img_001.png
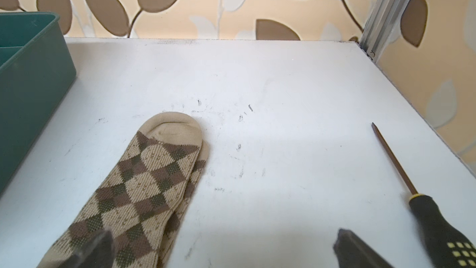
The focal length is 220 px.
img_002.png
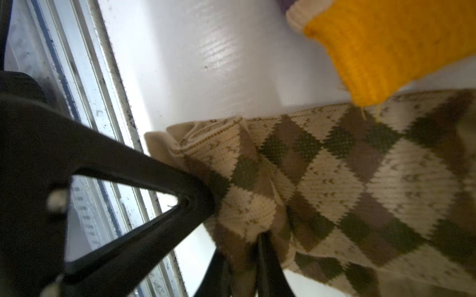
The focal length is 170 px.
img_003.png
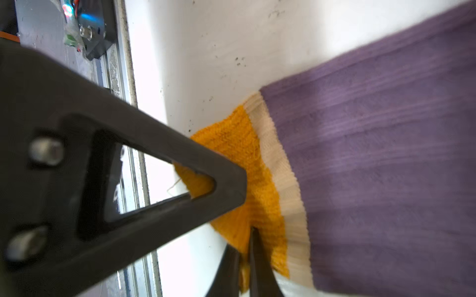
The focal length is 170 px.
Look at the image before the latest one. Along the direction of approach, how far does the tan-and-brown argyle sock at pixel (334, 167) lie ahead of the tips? The forward distance from the fingertips along the gripper's pointing direction to the tan-and-brown argyle sock at pixel (334, 167) is 0.5 cm.
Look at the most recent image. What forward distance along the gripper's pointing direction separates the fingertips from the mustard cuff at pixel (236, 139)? The forward distance from the fingertips along the gripper's pointing direction to the mustard cuff at pixel (236, 139) is 2.1 cm.
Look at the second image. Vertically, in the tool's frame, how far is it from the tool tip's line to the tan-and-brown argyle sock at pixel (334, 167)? For the arm to point straight at the tan-and-brown argyle sock at pixel (334, 167), its up/down shift in the gripper's own frame is 4.2 cm up.
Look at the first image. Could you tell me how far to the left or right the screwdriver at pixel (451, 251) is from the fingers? The lateral shift required before the jaws line up with the screwdriver at pixel (451, 251) is 16.4 cm right.
